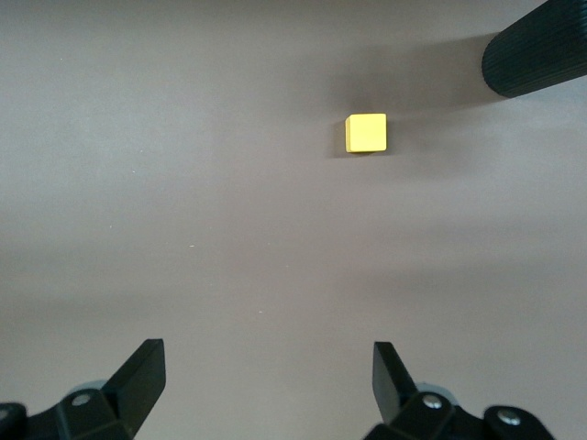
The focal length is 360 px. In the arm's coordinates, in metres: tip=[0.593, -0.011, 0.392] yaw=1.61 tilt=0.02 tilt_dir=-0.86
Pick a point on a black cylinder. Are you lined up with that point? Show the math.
Black cylinder: pixel (538, 54)
Going straight down, the gripper lands at: (289, 227)
Offset right in the image ≈ 0.285 m
Offset up in the image ≈ 0.212 m
Image right, in the arm's axes = (cos(yaw), sin(yaw)) = (cos(1.61), sin(1.61)) = (-0.039, 0.999)
Image up, in the arm's axes = (-sin(yaw), cos(yaw)) = (-0.999, -0.039)
Move = offset right · image right + offset up · image up = 0.285 · (-0.039, 0.999) + 0.212 · (-0.999, -0.039) = (-0.223, 0.276) m
New position = tip + move = (0.593, -0.011) + (-0.223, 0.276) = (0.370, 0.265) m
Length of the move = √((-0.223)² + 0.276²) = 0.355 m
Lined up (within 0.02 m)? 0.355 ≥ 0.02, so no
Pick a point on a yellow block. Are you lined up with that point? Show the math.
Yellow block: pixel (365, 128)
Going straight down, the gripper lands at: (289, 227)
Offset right in the image ≈ 0.107 m
Offset up in the image ≈ 0.143 m
Image right, in the arm's axes = (cos(yaw), sin(yaw)) = (cos(1.61), sin(1.61)) = (-0.039, 0.999)
Image up, in the arm's axes = (-sin(yaw), cos(yaw)) = (-0.999, -0.039)
Move = offset right · image right + offset up · image up = 0.107 · (-0.039, 0.999) + 0.143 · (-0.999, -0.039) = (-0.147, 0.101) m
New position = tip + move = (0.593, -0.011) + (-0.147, 0.101) = (0.446, 0.090) m
Length of the move = √((-0.147)² + 0.101²) = 0.178 m
Lined up (within 0.02 m)? 0.178 ≥ 0.02, so no
